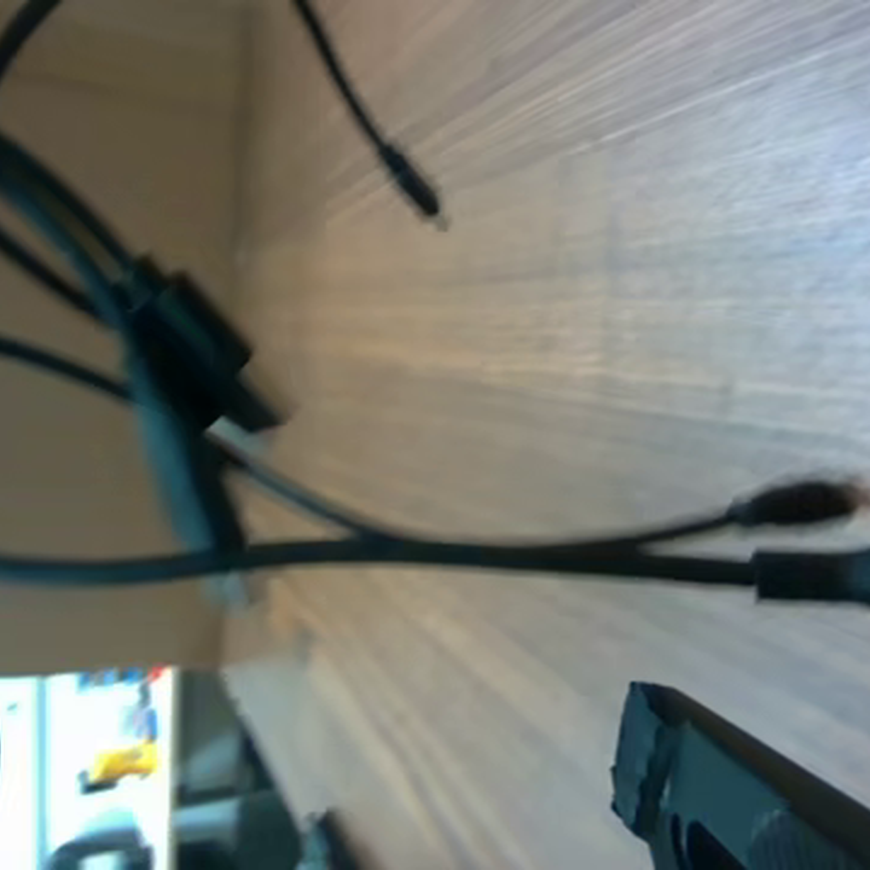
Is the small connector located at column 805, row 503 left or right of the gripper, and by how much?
Right by 142 mm.
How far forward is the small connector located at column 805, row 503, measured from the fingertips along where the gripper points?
~128 mm.
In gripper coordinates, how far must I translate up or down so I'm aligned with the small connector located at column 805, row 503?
Down by 42 mm.
